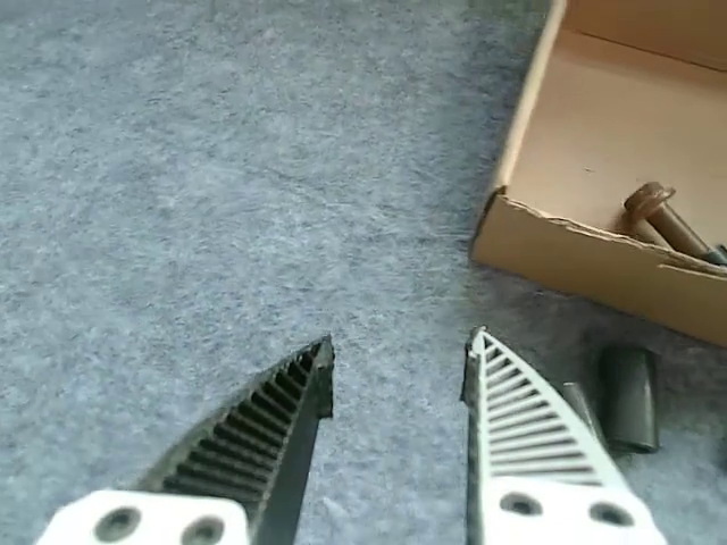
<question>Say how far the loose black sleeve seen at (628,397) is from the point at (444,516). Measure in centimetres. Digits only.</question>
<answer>7.5</answer>
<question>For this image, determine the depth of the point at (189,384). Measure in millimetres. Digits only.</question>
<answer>193</answer>
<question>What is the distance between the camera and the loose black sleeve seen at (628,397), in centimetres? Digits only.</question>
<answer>17.8</answer>
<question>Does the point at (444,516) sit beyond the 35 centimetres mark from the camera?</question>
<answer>no</answer>
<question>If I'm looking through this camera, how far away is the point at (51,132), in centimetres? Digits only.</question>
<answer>24.8</answer>
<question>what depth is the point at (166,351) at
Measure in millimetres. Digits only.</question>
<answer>199</answer>
